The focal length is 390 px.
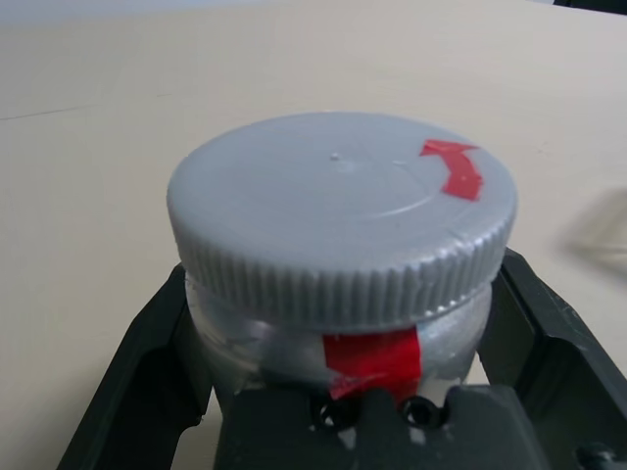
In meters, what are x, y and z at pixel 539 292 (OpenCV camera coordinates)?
(0.049, 0.013, 0.086)

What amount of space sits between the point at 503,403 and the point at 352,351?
0.025m

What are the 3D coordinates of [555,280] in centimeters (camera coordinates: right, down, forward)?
(12.4, 2.5, 20.3)

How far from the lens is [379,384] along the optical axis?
0.064m

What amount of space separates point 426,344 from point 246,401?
0.032m

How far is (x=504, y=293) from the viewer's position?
0.090 meters

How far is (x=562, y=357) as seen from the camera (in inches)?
2.93

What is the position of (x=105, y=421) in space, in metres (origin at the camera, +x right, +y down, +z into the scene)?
(-0.036, 0.032, 0.064)

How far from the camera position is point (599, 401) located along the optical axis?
0.218 feet

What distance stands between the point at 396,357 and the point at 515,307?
3.7 centimetres

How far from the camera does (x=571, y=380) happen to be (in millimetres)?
73

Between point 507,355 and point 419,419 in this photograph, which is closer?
point 419,419

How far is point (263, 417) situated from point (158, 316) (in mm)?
38

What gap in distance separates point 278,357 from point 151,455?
3.5cm

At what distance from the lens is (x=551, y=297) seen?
85 millimetres

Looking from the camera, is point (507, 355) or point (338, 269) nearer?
point (338, 269)

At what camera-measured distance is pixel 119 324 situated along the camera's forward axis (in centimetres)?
17.2

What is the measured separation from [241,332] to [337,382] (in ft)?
0.061

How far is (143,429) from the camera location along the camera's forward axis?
0.072 meters

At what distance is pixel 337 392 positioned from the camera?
0.064 metres
